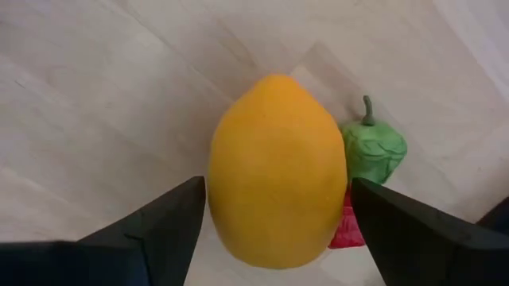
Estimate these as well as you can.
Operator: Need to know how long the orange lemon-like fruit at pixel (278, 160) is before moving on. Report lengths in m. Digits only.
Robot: 0.073
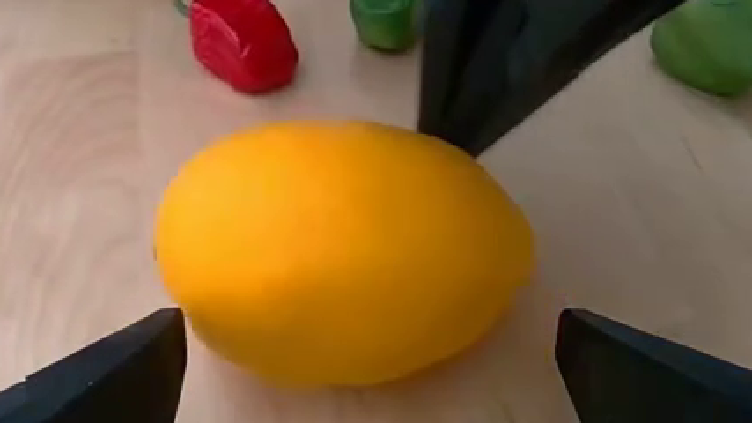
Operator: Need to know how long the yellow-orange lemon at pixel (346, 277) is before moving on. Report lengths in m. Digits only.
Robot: 0.071
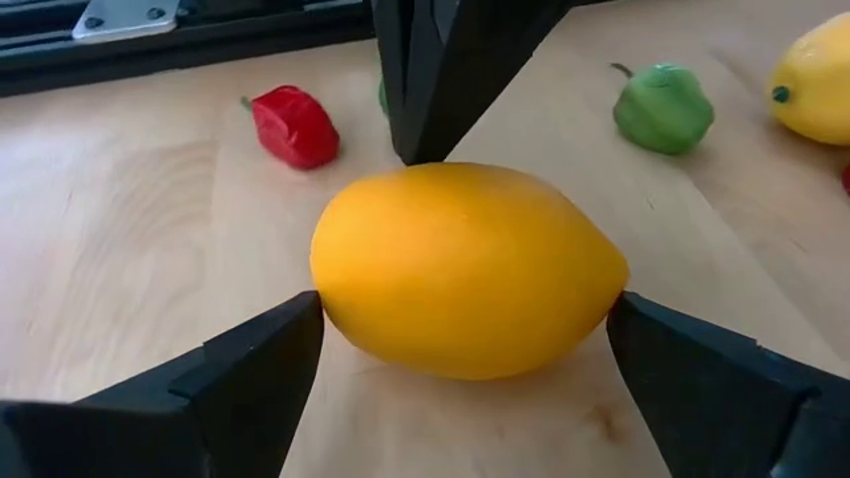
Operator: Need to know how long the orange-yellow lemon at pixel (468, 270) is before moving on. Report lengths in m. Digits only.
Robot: 0.070
